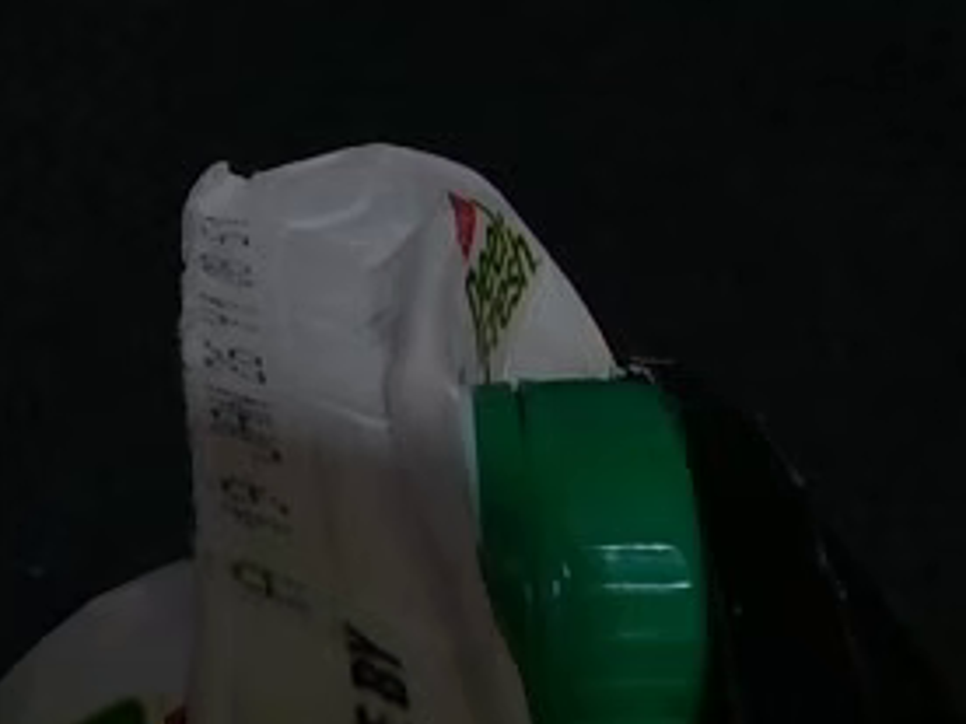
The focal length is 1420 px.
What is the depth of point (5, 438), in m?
0.488
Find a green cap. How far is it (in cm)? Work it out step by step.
Location: (596, 582)
Edge pixels: (498, 616), (704, 600)
Span in pixels = √((704 - 498)² + (616 - 600)²) = 207 px
Real span ≈ 1.0 cm
Depth = focal length × real span / span in pixels = 1420 × 1.0 / 207 = 6.9 cm
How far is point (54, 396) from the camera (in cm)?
49.4
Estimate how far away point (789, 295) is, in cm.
54.4
